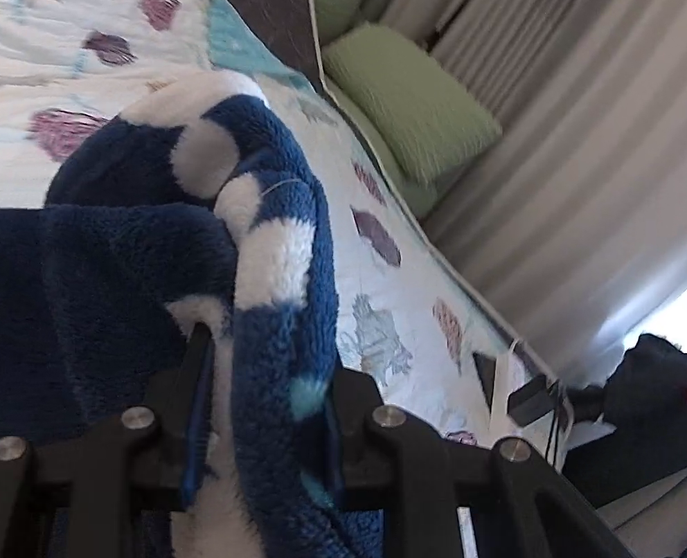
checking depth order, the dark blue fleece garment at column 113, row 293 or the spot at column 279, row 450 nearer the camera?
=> The spot at column 279, row 450 is closer.
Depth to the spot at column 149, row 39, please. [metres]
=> Around 0.622 metres.
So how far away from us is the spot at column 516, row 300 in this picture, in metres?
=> The spot at column 516, row 300 sits about 1.219 metres away.
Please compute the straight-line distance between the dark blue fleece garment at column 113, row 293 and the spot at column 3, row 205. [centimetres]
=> roughly 25.0 centimetres
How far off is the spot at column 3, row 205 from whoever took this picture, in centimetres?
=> 25.6 centimetres from the camera.
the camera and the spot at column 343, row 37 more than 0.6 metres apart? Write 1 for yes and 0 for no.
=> 1
